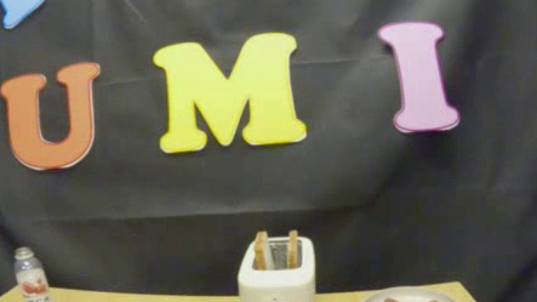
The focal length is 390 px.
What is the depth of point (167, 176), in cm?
94.6
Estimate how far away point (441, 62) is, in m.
0.791
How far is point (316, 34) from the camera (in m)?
0.846
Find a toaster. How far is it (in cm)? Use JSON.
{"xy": [275, 288], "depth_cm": 58.2}
